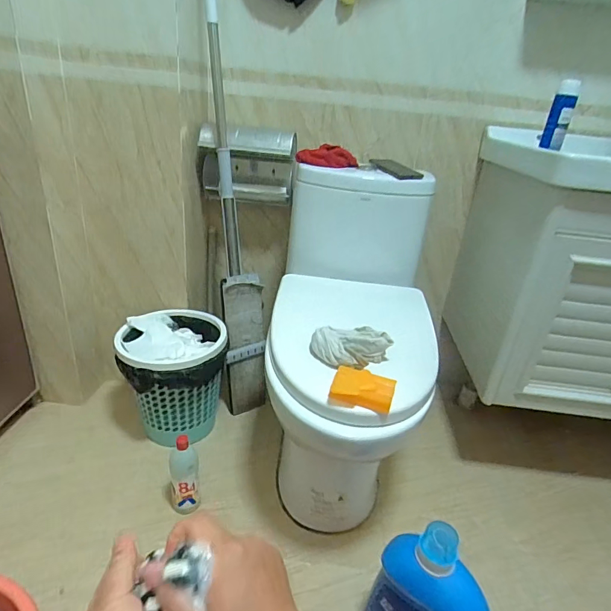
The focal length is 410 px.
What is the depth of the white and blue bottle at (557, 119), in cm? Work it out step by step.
Opposite edges: (572, 79), (548, 149)
Real size ≈ 16.1 cm
Size in pixels = sqrt((572 - 548)^2 + (149 - 79)^2) = 74 px
Depth = focal length * real size / size in pixels = 410 * 16.1 / 74 = 89.2 cm
